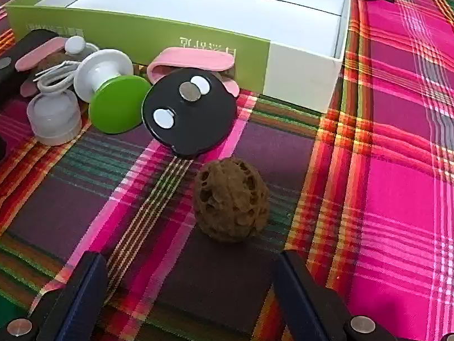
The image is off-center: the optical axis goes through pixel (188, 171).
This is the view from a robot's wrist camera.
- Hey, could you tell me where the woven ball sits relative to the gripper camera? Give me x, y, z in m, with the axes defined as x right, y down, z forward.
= (0.015, 0.009, 0.118)
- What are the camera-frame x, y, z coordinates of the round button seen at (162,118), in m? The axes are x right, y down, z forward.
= (-0.011, -0.024, 0.156)
